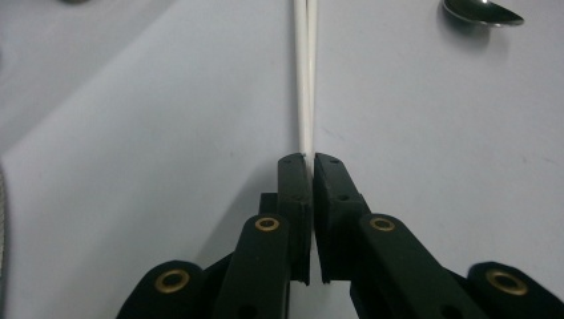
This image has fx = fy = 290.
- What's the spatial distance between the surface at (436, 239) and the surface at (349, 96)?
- 7 centimetres
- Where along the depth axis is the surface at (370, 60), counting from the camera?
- 15 centimetres
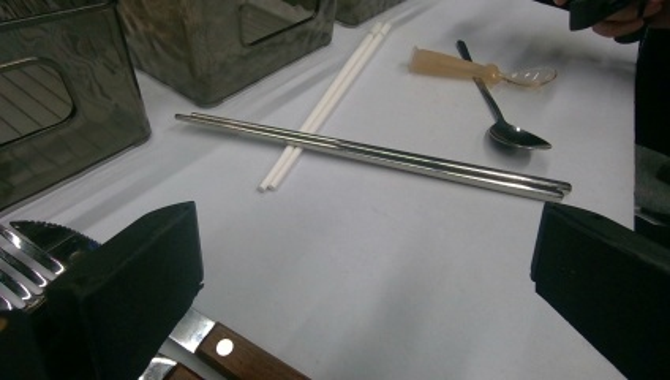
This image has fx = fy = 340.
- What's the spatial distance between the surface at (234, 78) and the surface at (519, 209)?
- 20 centimetres
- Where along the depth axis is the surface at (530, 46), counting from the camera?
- 37 centimetres
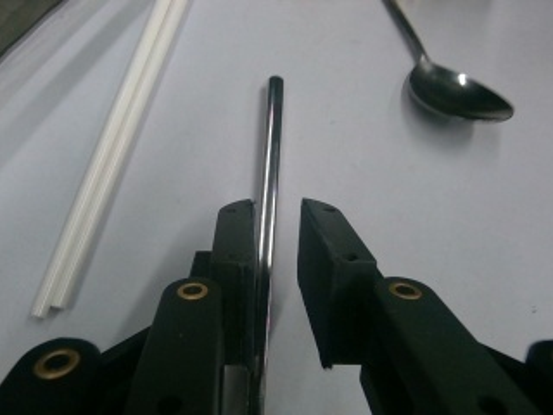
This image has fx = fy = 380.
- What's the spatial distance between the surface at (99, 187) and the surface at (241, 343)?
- 8 centimetres
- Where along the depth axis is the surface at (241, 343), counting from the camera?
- 8 centimetres
